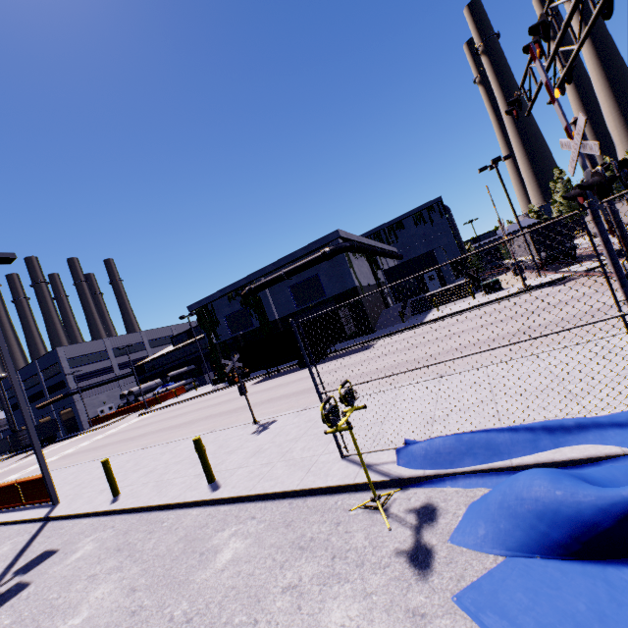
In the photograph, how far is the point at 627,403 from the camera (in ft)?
15.8

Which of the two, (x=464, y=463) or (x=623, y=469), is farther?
(x=464, y=463)

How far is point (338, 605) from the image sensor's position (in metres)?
3.45

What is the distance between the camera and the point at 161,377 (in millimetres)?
58625

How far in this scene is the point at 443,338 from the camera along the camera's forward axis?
16.8m

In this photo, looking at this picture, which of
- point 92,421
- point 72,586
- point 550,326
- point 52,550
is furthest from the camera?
point 92,421

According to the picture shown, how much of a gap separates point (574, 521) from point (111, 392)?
71.6 m

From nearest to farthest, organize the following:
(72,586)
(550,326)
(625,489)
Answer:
(625,489) < (72,586) < (550,326)

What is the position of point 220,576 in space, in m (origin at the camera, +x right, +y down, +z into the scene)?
(-1.38, 3.87, 4.62)

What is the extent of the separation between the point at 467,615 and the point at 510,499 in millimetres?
1212

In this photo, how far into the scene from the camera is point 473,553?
3.46 m

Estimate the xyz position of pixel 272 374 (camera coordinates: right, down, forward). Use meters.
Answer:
(-4.07, 5.88, 30.61)

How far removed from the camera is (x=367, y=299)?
34281 mm

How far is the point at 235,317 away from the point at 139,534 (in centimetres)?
3217

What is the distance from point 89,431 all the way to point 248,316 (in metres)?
31.3

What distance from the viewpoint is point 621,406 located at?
480cm

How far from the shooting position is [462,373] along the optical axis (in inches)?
357

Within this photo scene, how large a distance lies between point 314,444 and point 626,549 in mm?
5999

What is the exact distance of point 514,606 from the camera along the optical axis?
8.96 ft

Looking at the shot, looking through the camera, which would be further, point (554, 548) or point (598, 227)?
point (598, 227)

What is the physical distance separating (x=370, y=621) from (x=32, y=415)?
82.2 metres

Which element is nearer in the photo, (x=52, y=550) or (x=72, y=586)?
(x=72, y=586)

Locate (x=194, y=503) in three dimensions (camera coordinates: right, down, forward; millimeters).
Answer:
(-2769, 4410, 7293)
